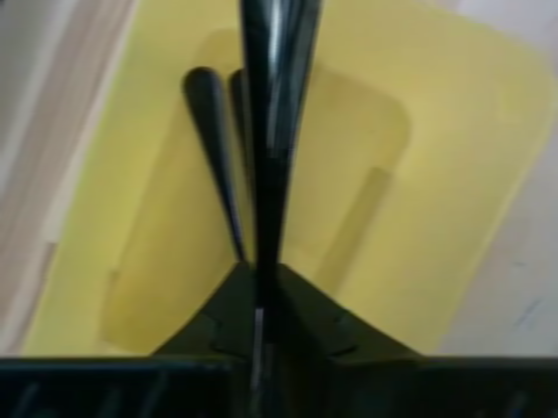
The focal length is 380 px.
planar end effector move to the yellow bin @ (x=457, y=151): 0.100 m to the right; 0.022 m up
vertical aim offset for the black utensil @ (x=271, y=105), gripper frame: 0.049 m up
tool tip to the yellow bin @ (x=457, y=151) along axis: 0.083 m
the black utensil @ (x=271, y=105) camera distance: 0.081 m
